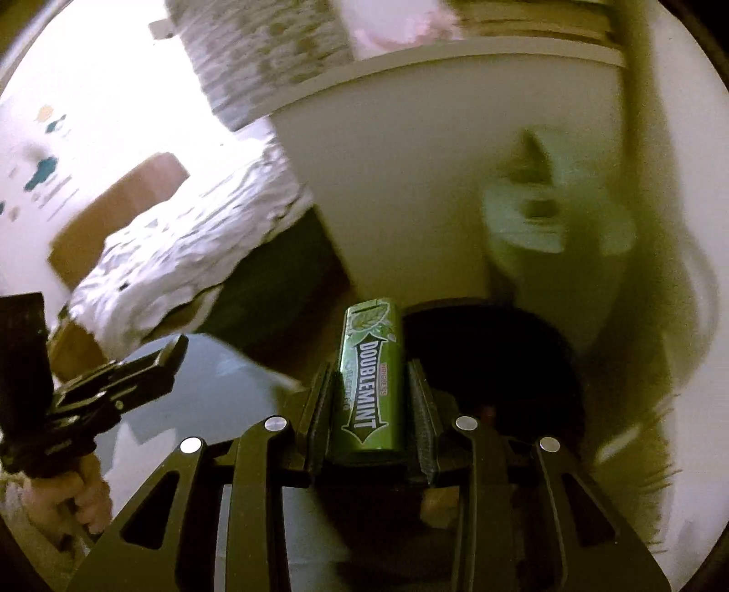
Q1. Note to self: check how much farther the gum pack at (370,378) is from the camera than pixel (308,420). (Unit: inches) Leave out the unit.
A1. 1.1

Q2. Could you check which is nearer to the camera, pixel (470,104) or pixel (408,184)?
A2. pixel (470,104)

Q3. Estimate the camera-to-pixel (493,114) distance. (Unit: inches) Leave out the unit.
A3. 11.1

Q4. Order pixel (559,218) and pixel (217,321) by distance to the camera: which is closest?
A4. pixel (559,218)

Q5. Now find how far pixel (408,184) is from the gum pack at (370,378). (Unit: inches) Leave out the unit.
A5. 15.3

